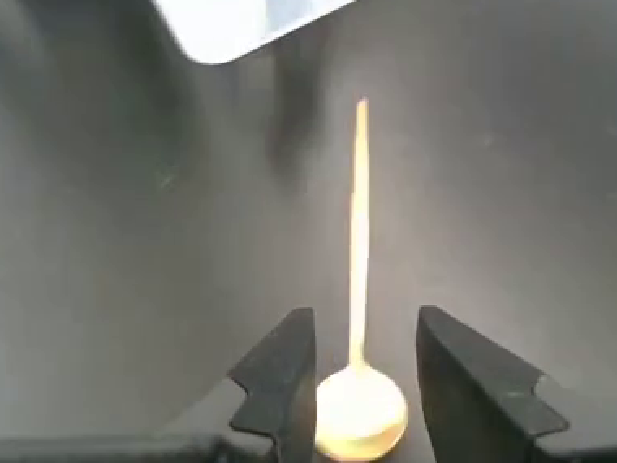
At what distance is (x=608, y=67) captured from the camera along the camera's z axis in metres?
0.282

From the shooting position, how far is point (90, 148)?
0.288 meters

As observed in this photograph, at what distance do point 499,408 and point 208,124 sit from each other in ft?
0.815

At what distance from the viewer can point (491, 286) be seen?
0.789 ft

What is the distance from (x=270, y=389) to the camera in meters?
0.070

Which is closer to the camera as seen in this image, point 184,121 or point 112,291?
point 112,291

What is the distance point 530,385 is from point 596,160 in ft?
0.753

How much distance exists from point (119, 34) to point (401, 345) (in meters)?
0.242

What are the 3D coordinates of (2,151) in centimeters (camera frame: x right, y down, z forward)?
(-16.8, -4.4, 29.2)

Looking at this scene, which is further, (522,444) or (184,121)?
(184,121)

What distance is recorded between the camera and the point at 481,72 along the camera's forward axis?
0.287 meters

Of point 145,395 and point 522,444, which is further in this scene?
point 145,395

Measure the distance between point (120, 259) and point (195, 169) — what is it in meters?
0.059

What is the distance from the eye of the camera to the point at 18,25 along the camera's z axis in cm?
32.8

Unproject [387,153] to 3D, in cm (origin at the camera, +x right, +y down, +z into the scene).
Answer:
(4.0, -4.0, 27.1)

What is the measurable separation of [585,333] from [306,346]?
0.626 ft

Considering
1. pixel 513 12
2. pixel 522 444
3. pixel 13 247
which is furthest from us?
pixel 513 12

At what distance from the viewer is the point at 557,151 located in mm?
265

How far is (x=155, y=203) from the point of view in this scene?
0.887 ft

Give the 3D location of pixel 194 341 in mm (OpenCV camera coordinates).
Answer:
(-52, 51, 241)

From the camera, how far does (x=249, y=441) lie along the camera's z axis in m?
0.057

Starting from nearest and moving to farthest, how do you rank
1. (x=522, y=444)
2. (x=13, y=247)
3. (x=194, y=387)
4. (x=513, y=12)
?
(x=522, y=444) < (x=194, y=387) < (x=13, y=247) < (x=513, y=12)

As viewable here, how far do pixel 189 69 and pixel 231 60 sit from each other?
2.4 cm
